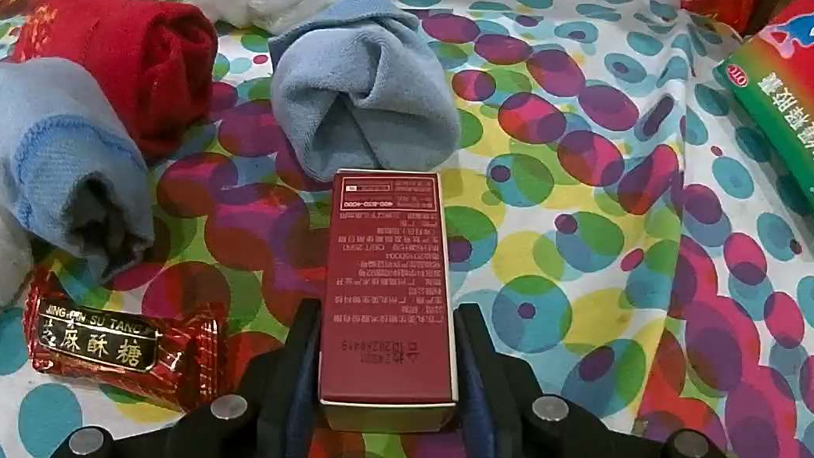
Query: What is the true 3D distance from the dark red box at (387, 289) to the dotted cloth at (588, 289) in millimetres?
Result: 70mm
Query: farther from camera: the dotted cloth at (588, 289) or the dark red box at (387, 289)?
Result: The dotted cloth
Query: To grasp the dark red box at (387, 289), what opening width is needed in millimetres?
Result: 28mm
